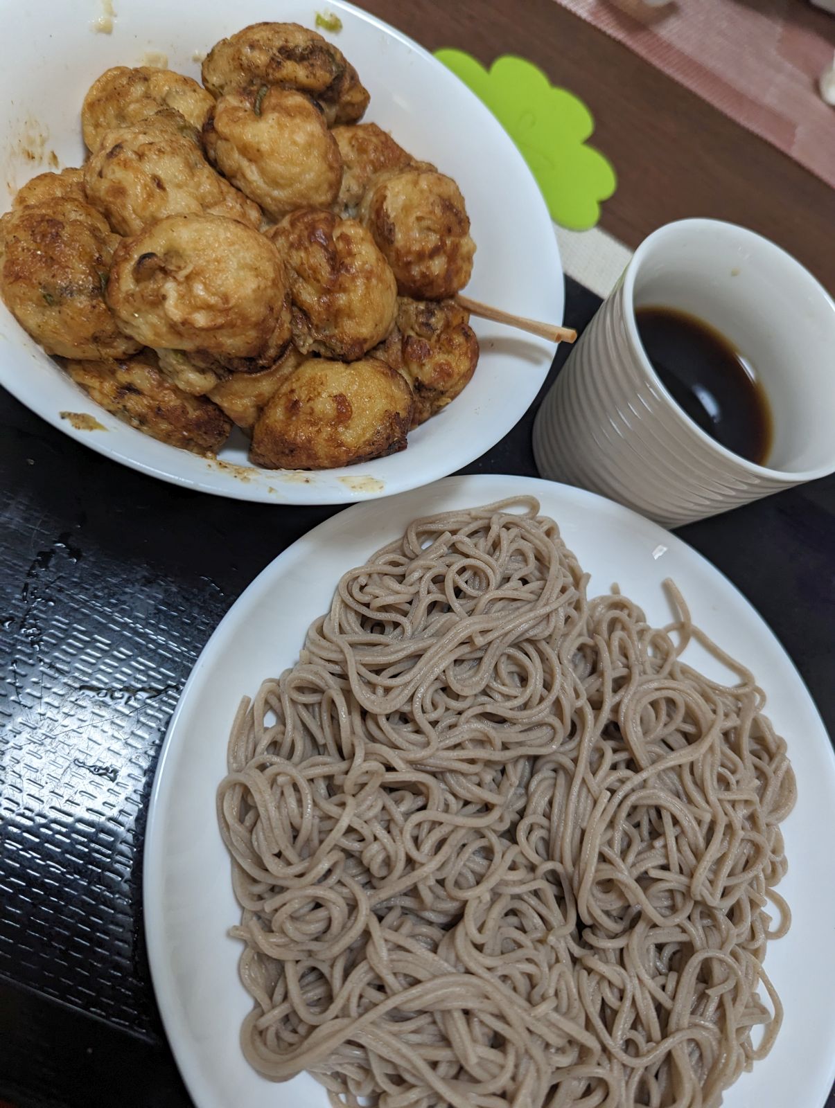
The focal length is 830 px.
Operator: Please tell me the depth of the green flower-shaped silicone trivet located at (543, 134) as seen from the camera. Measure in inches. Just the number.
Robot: 12.6
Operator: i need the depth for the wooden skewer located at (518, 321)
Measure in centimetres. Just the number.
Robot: 24.0
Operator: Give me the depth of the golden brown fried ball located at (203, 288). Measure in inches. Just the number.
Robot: 7.6
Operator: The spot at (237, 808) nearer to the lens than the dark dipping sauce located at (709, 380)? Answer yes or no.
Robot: yes
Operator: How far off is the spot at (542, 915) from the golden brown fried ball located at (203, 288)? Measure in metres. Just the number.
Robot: 0.200
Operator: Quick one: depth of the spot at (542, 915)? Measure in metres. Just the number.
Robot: 0.249
